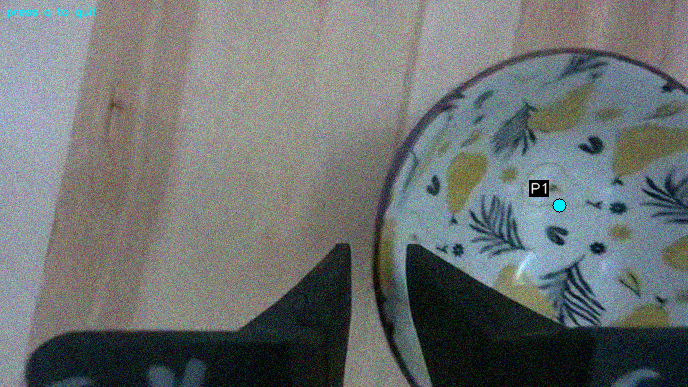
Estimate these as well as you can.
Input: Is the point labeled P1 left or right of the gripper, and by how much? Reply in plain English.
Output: The lateral shift required before the jaws line up with the point labeled P1 is 7.3 cm right.
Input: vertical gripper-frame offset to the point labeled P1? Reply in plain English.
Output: The gripper's vertical error to the point labeled P1, expressed in its own frame, is 0.5 cm up.
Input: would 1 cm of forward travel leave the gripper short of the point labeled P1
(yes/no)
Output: Yes.
